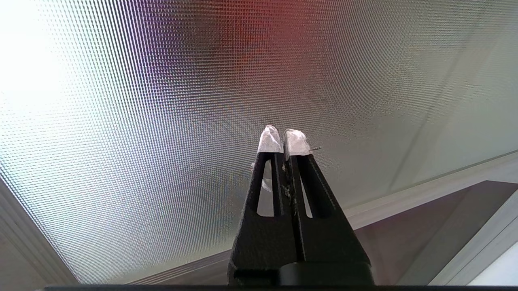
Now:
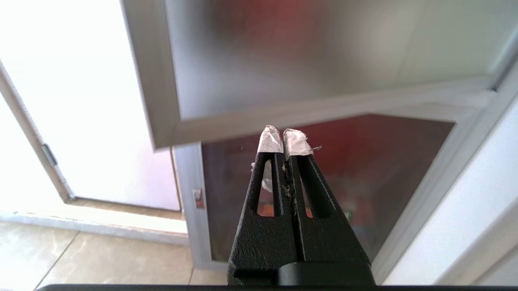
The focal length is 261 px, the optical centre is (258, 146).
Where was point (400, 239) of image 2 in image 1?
out of view
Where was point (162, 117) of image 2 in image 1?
out of view
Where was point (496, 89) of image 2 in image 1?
out of view
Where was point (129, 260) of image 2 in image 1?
out of view
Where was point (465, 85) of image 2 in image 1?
out of view
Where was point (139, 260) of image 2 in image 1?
out of view
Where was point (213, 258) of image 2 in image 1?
out of view
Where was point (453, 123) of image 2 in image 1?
out of view
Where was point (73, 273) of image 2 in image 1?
out of view
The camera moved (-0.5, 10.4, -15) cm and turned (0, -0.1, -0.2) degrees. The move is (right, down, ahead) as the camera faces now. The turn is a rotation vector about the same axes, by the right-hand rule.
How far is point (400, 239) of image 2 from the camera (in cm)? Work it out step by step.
In image 1: out of view, so can't triangulate
Depth ≈ 75.9 cm
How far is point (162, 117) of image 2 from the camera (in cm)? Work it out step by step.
In image 1: out of view, so can't triangulate
Depth ≈ 27.3 cm
